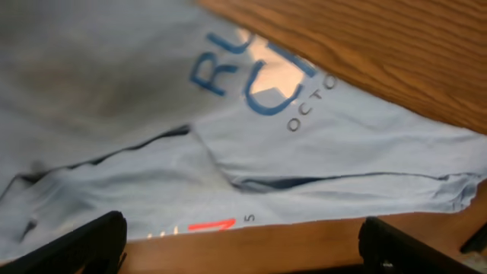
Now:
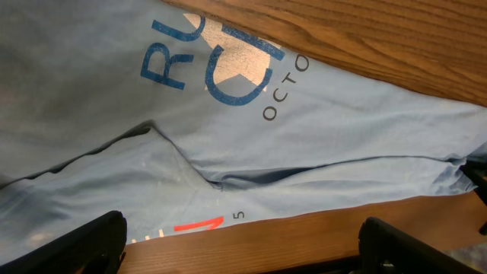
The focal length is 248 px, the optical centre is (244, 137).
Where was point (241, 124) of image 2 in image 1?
[268, 132]
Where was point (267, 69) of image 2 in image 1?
[298, 85]
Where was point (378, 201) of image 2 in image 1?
[376, 214]
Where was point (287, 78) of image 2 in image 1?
[314, 93]
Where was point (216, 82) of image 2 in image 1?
[253, 92]
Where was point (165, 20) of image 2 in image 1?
[219, 33]
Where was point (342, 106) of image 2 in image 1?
[357, 123]
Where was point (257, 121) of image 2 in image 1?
[281, 131]
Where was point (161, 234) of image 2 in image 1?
[175, 231]
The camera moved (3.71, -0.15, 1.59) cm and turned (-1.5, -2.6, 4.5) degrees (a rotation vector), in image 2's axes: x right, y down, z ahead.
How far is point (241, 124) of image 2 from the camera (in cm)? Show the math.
Same point in image 1: (268, 132)
Lens distortion: small
Corrected for the turn = (268, 132) rotated by (1.5, 2.6, -4.5) degrees = (279, 123)
Shift in x = 279 - 241 = 38 px
Pixels from centre = 279 - 244 = 35 px
Depth = (focal length × move right - pixels from centre × move ahead) / shift = (248 × 3.71 - 35 × 1.59) / 38 = (920.08 - 55.65) / 38 = 864.43 / 38 = 22.7 cm
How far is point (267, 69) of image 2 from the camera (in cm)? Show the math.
Same point in image 1: (298, 85)
Lens distortion: small
Corrected for the turn = (298, 85) rotated by (1.5, 2.6, -4.5) degrees = (306, 73)
Shift in x = 306 - 267 = 39 px
Pixels from centre = 306 - 244 = 62 px
Depth = (focal length × move right - pixels from centre × move ahead) / shift = (248 × 3.71 - 62 × 1.59) / 39 = (920.08 - 98.58) / 39 = 821.5 / 39 = 21.1 cm
